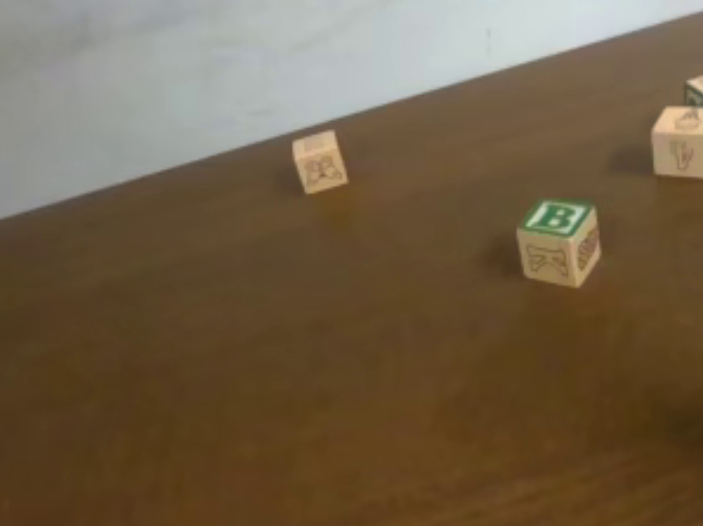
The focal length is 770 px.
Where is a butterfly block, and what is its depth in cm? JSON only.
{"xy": [555, 232], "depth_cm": 37.1}
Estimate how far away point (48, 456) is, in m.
0.379
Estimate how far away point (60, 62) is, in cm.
58.7
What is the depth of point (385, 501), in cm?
30.3
